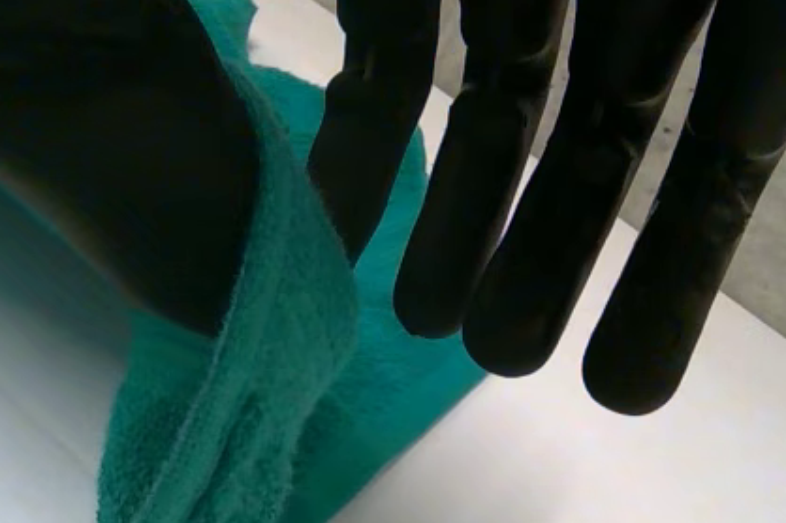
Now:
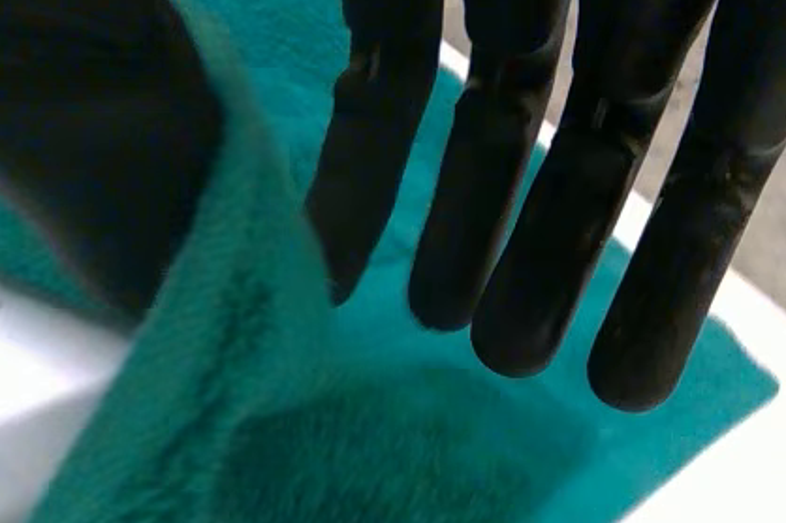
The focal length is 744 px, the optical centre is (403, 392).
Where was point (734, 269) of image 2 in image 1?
[727, 289]
